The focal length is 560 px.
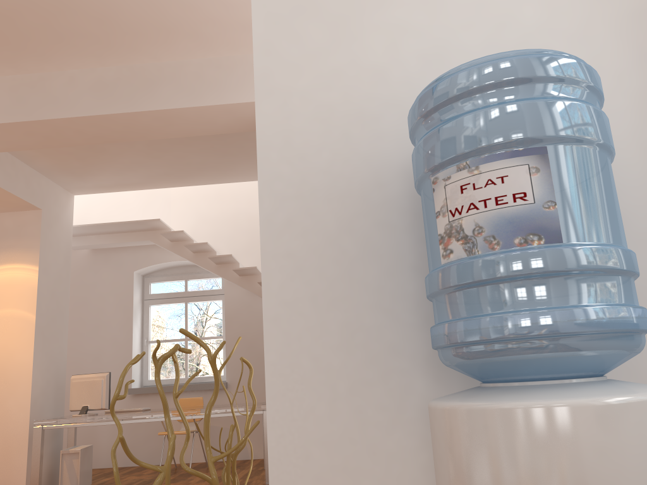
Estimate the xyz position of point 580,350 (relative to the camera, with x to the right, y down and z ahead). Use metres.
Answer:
(0.39, 0.17, 0.86)

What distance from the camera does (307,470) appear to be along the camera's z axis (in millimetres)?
1243

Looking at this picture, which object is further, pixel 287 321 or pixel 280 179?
pixel 280 179

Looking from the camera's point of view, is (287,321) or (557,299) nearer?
(557,299)

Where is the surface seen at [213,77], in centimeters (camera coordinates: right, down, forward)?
(-83, -125, 424)

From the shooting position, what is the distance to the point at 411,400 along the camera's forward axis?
1.26 metres

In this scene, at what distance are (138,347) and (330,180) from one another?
729cm

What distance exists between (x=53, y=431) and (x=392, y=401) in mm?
6041

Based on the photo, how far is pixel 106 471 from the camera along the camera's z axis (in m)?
7.09

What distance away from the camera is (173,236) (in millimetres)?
7120

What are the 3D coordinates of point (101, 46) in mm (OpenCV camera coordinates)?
(-1608, -1421, 4058)

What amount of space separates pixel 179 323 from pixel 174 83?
6421 millimetres

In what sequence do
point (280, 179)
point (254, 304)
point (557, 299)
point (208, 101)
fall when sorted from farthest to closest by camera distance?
point (254, 304)
point (208, 101)
point (280, 179)
point (557, 299)

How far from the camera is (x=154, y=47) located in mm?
4104

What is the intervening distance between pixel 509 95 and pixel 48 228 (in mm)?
6412

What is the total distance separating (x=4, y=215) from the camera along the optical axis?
20.6ft

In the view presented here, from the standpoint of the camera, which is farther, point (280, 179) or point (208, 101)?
point (208, 101)

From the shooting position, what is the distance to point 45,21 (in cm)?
375

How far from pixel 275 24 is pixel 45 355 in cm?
572

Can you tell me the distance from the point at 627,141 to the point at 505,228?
0.68 metres

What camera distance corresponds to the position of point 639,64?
4.67ft

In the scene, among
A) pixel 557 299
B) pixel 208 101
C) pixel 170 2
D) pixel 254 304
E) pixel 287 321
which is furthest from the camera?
pixel 254 304

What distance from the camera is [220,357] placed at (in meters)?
9.75
